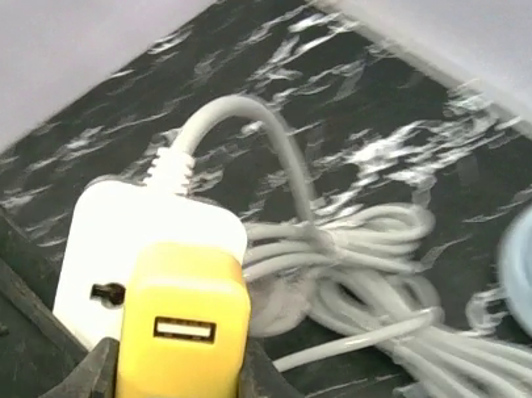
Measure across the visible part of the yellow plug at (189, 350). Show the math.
True size ~ 2.6 cm
Endpoints: (120, 342), (243, 357)
Size in the image = sqrt((243 - 120)**2 + (357 - 342)**2) = 124 px
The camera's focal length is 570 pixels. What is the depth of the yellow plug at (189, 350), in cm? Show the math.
Distance = focal length * true size / size in the image = 570 * 2.6 / 124 = 12.0 cm
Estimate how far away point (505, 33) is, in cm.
39.6
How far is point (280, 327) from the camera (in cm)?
37.9
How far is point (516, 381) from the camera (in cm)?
32.5
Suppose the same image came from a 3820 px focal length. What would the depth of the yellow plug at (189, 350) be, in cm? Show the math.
Distance = focal length * true size / size in the image = 3820 * 2.6 / 124 = 80.1 cm
